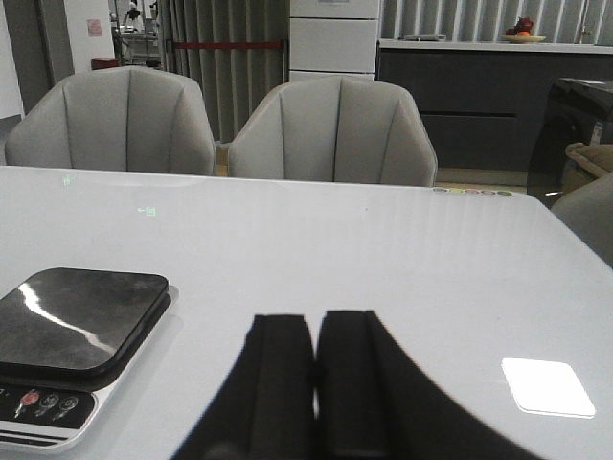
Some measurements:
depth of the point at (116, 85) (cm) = 121
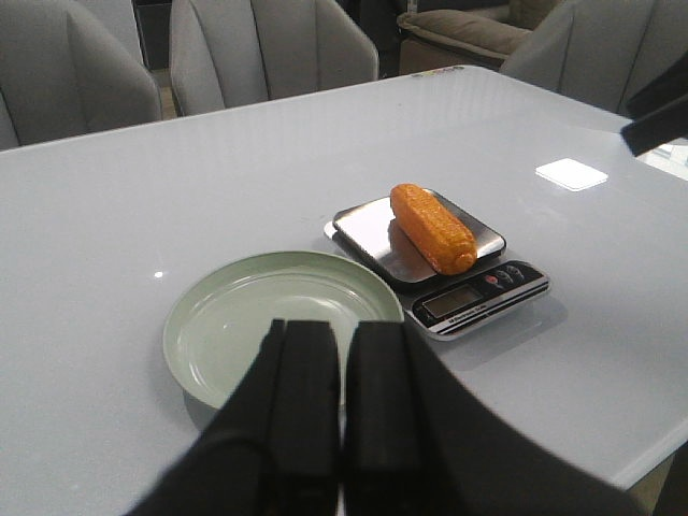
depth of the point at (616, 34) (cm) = 108
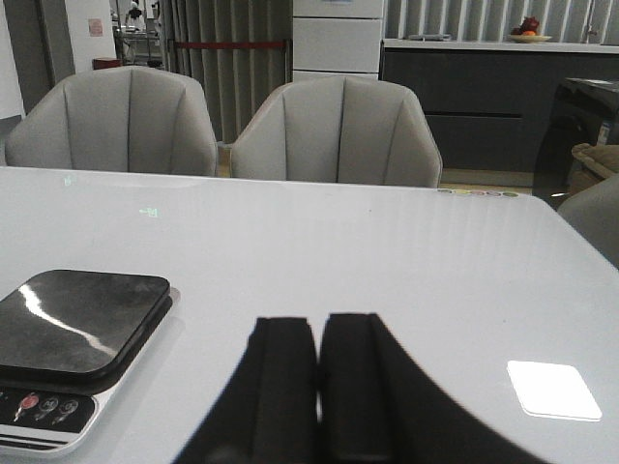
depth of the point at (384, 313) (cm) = 49
